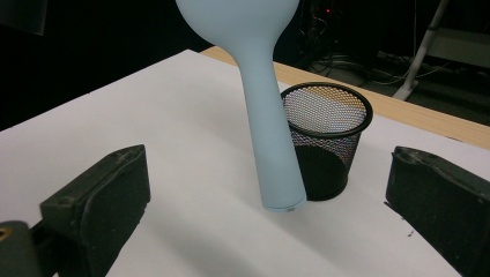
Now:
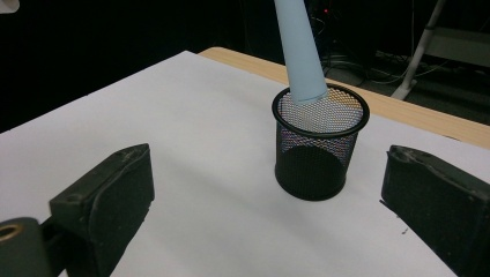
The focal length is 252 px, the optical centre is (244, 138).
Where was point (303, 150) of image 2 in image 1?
[305, 150]
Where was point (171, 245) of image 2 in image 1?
[172, 244]
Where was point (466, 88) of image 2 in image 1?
[468, 89]
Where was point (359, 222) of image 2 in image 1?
[361, 222]
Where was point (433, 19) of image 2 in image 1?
[436, 19]
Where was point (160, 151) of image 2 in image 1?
[161, 150]
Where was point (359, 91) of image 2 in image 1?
[362, 91]
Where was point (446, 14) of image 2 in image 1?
[449, 15]
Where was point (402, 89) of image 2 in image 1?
[404, 90]
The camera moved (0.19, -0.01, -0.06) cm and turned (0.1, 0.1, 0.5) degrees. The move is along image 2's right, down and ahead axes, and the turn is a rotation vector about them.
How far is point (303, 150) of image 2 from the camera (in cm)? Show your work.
In image 1: (305, 150)
Lens distortion: small
Corrected for the turn = (305, 150) rotated by (-0.1, -0.1, -0.5) degrees = (305, 150)
Shift in x = 305 − 303 = 2 px, too small to triangulate
Depth by eye ≈ 23.1 cm
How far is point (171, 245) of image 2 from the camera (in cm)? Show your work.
In image 1: (172, 244)
Lens distortion: small
Corrected for the turn = (172, 244) rotated by (-0.1, -0.1, -0.5) degrees = (172, 245)
Shift in x = 172 − 171 = 1 px, too small to triangulate
Depth by eye ≈ 24.7 cm
